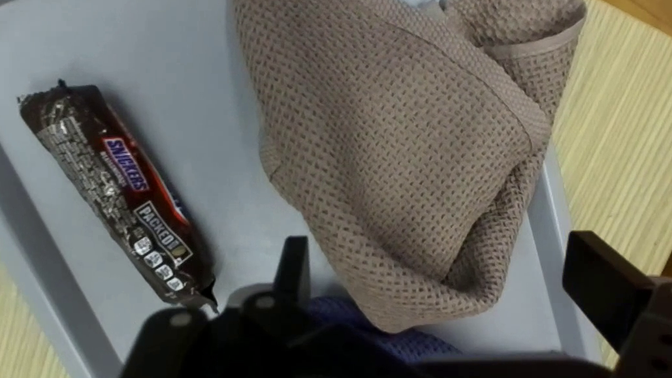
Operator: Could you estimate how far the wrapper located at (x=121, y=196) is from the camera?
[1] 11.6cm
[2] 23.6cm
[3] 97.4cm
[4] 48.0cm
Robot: [2] 23.6cm
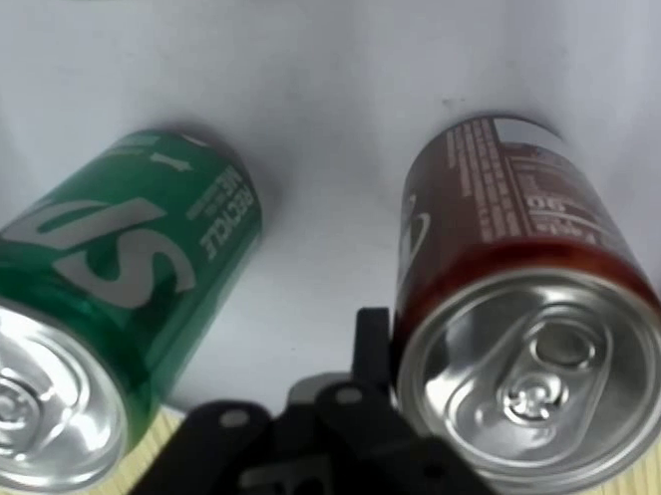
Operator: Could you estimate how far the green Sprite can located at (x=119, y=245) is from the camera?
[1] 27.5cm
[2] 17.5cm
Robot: [2] 17.5cm
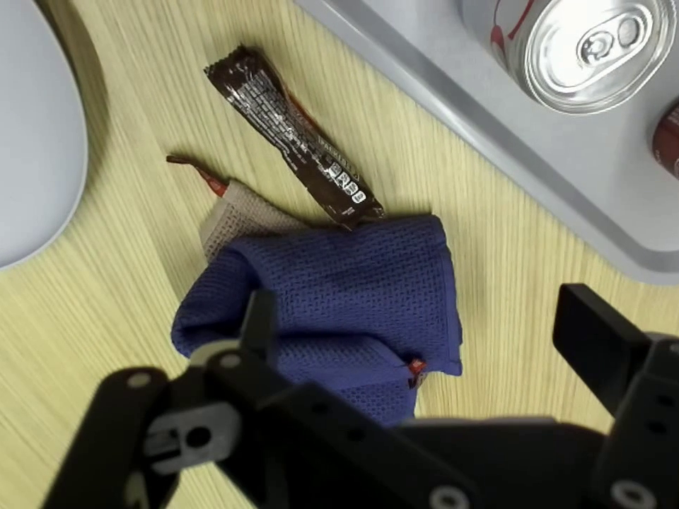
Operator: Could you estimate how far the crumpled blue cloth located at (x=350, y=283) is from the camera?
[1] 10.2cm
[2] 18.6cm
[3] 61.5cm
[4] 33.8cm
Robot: [4] 33.8cm
